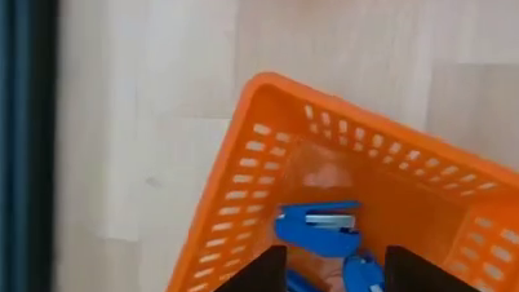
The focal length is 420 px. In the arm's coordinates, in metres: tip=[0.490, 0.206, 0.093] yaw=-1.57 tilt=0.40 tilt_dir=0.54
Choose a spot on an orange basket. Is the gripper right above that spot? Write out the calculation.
Orange basket: at (310, 150)
Going straight down, the gripper lands at: (355, 234)
Error right in the image ≈ -0.022 m
Error up in the image ≈ 0.037 m
Image right, in the arm's axes = (cos(yaw), sin(yaw)) = (cos(-1.57), sin(-1.57)) = (0.001, -1.000)
Image up, in the arm's axes = (-sin(yaw), cos(yaw)) = (1.000, 0.001)
Move = error right × image right + error up × image up = -0.022 × (0.001, -1.000) + 0.037 × (1.000, 0.001) = (0.037, 0.022) m
Target = tip + move = (0.490, 0.206) + (0.037, 0.022) = (0.527, 0.228) m
Distance to move = √(0.037² + 0.022²) = 0.043 m
Lined up (within 0.02 m)? 0.043 ≥ 0.02, so no
